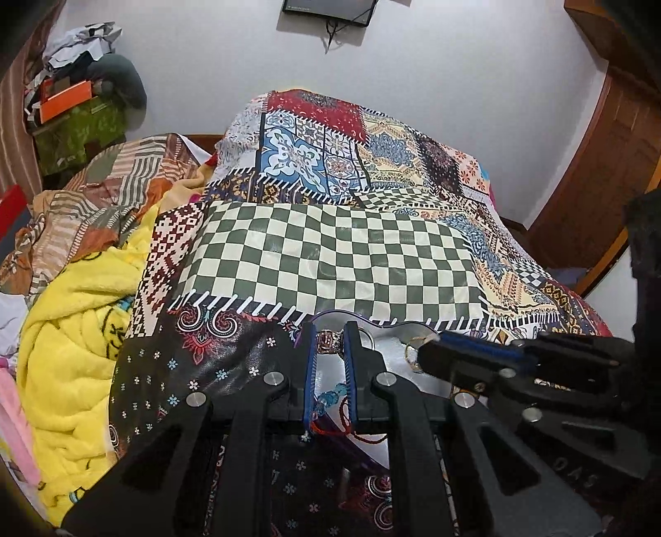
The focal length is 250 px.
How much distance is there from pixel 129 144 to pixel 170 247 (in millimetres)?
739

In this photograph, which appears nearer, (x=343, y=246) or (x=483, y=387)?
(x=483, y=387)

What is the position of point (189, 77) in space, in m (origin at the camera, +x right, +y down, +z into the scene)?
(-0.723, -0.958, 0.863)

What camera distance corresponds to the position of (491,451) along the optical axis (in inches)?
1.83

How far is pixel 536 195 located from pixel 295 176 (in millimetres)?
2297

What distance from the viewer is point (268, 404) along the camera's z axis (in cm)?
6.9

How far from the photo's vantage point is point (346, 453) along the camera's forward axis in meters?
0.100

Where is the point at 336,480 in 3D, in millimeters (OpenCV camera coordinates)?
(3, 120, 105)

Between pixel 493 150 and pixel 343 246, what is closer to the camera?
pixel 343 246

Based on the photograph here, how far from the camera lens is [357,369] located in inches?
3.34

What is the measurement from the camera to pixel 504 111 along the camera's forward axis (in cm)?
111.6

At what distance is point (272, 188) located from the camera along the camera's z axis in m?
0.351

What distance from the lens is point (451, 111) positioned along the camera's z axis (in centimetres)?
116.2

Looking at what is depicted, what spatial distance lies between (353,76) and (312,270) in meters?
1.263

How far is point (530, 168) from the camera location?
1.430 metres

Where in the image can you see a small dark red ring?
(329, 342)

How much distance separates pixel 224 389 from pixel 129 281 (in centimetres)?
18.1

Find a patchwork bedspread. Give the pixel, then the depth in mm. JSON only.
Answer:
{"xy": [331, 256], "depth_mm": 205}

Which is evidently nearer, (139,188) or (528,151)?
(139,188)
